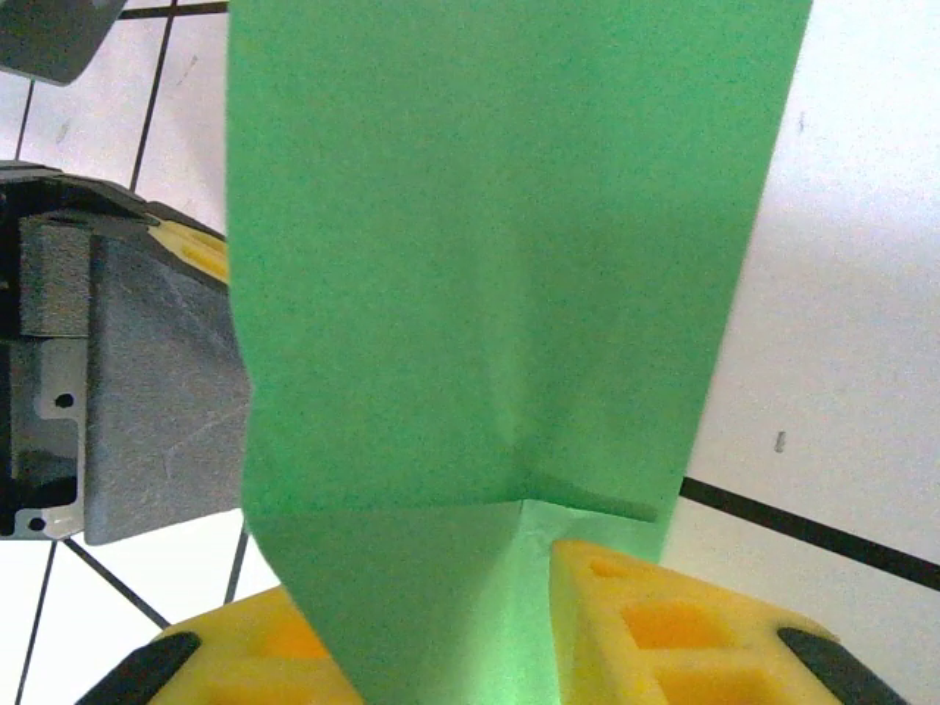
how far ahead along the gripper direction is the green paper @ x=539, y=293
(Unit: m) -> ~0.03m
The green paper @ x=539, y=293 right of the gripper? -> yes
